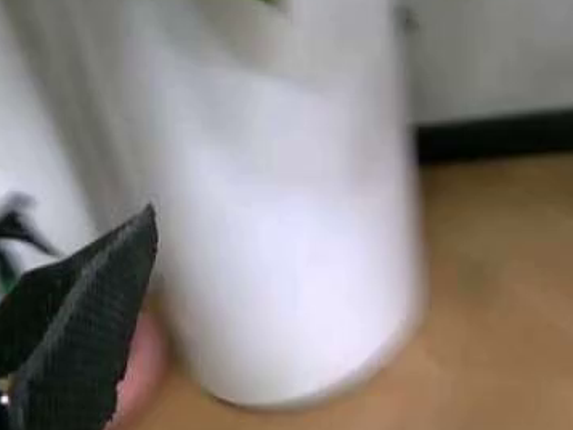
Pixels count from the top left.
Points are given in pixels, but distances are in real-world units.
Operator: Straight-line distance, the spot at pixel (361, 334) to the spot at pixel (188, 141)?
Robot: 6.6 inches
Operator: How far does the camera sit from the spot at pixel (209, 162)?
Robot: 13.6 inches
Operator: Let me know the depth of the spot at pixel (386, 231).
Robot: 15.0 inches
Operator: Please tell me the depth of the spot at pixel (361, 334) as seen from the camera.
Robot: 15.5 inches
